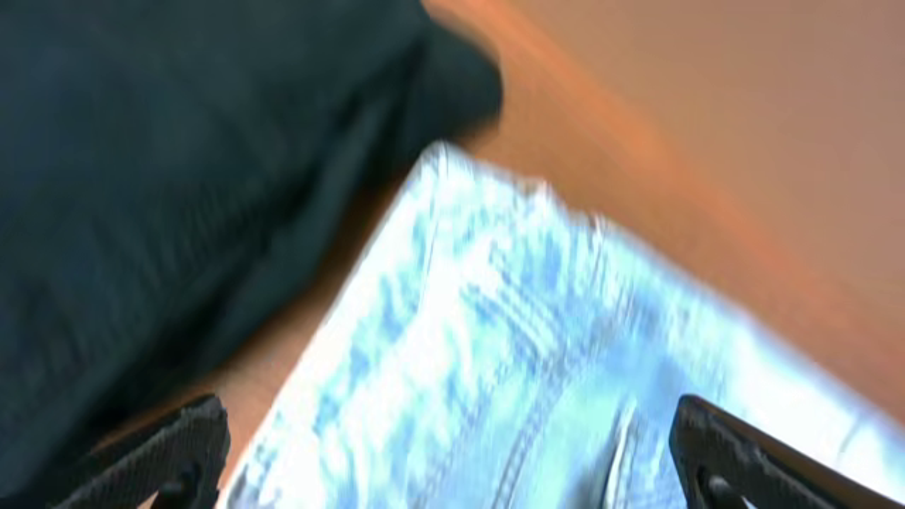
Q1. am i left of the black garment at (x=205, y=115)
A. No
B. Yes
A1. A

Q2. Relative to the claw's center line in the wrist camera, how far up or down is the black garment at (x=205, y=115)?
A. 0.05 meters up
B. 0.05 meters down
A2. A

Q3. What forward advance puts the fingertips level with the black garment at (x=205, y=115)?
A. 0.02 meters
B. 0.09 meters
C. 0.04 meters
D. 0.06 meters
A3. B

